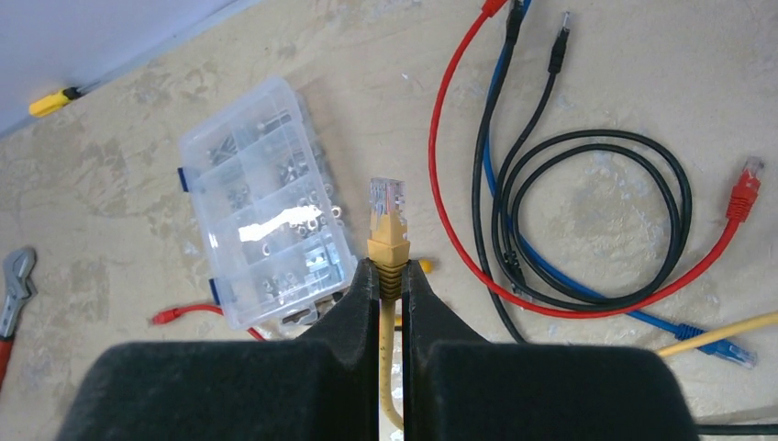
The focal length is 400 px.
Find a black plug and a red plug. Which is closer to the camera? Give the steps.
Black plug: at (560, 45), depth ≈ 30.1 cm
Red plug: at (744, 195), depth ≈ 25.3 cm
Compare the depths: 25.3 < 30.1
Answer: red plug
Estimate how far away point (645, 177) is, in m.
0.287
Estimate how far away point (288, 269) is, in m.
0.344
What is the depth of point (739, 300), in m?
0.263
